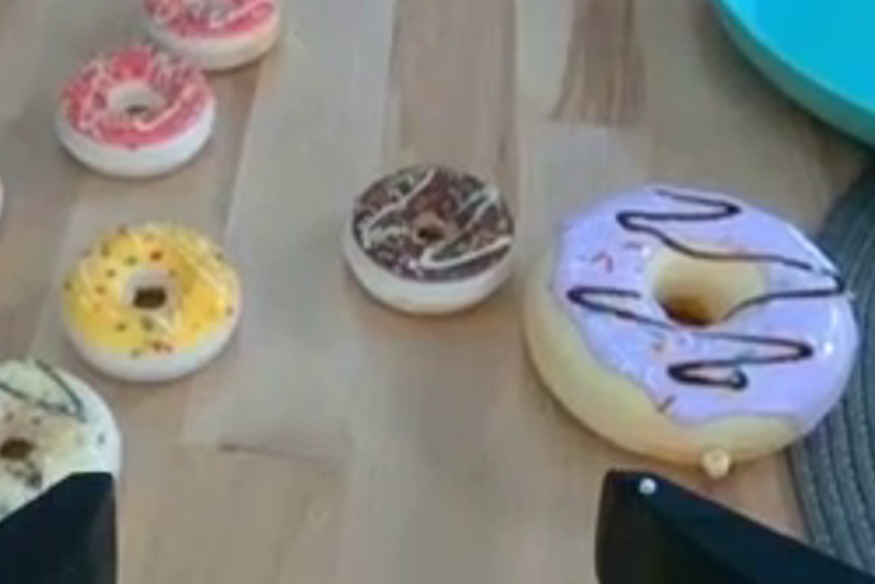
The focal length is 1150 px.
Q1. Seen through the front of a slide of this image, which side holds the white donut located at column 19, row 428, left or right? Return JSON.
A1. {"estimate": "left"}

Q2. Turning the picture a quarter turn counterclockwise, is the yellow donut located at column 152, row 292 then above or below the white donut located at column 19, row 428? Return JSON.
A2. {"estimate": "above"}

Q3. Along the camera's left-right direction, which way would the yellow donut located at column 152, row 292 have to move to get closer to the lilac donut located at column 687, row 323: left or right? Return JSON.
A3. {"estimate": "right"}

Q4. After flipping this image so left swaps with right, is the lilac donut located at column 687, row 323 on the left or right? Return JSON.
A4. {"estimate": "left"}

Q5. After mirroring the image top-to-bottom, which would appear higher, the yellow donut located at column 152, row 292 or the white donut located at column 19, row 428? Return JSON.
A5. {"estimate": "the white donut"}

